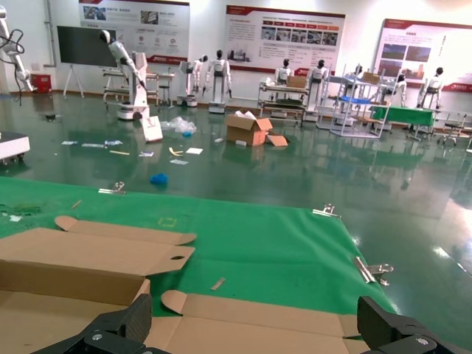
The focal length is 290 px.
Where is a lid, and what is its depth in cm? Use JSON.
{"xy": [69, 224], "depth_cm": 61.8}
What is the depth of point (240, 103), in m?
6.843
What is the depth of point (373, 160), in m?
4.356
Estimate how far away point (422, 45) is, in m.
5.911
